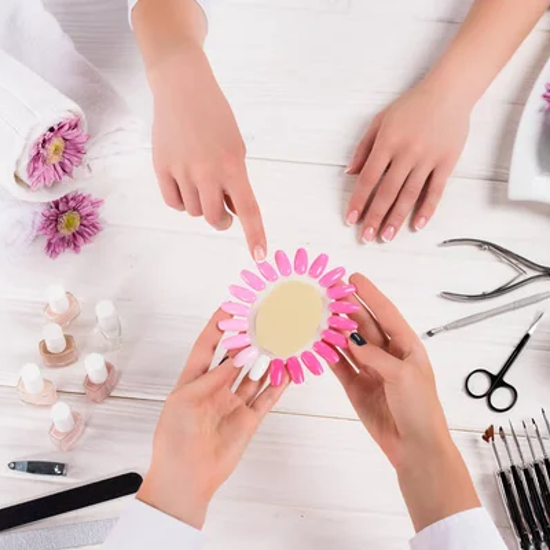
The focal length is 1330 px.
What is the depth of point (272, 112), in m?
1.256
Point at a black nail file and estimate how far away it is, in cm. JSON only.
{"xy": [41, 508], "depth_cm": 109.7}
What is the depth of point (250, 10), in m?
1.301
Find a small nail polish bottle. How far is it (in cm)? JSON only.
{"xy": [99, 377], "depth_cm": 112.2}
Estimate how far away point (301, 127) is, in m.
1.248
